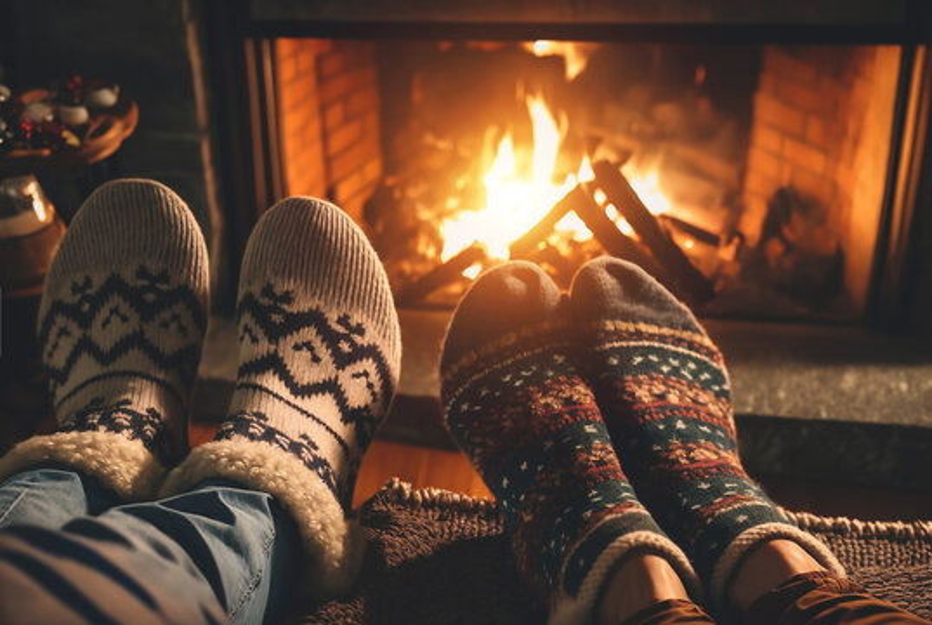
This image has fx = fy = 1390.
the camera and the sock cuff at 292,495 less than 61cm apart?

Nope.

